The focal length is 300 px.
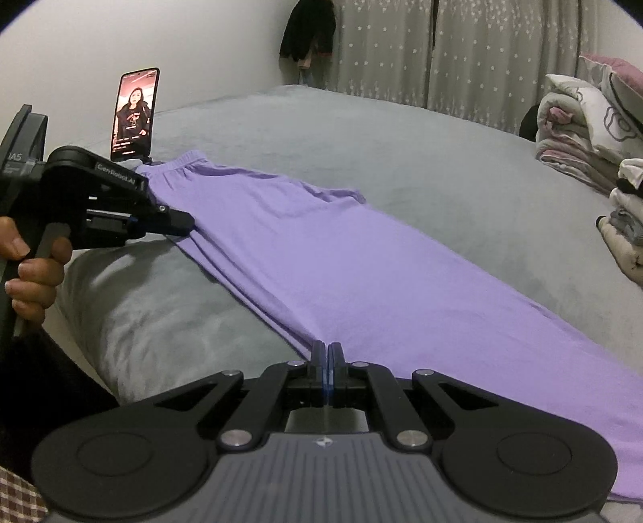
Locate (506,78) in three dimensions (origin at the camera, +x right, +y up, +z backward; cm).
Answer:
(149.9, 164.1, -168.8)

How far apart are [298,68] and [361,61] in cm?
64.5

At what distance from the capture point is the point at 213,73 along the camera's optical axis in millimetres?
1827

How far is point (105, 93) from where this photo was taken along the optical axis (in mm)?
1186

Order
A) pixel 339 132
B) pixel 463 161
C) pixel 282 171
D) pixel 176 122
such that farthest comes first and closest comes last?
1. pixel 176 122
2. pixel 339 132
3. pixel 463 161
4. pixel 282 171

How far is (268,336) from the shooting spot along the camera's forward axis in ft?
0.578

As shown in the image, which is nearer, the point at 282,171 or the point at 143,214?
the point at 143,214

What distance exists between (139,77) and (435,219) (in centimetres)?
52.3

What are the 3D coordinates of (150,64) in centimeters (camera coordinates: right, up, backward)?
(-112.8, 140.8, -134.1)

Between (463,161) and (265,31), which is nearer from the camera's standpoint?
(463,161)

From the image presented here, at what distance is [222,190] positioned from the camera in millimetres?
331

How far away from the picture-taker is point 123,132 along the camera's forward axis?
0.375 metres

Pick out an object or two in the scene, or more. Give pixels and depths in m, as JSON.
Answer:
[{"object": "smartphone", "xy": [134, 114], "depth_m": 0.373}, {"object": "trousers", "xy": [342, 257], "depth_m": 0.239}]

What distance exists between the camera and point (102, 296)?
194 millimetres

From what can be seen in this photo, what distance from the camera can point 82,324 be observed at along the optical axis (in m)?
0.189

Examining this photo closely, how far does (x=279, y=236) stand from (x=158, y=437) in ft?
0.719

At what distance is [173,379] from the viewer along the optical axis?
5.79 inches

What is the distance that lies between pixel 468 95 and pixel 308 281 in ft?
8.627
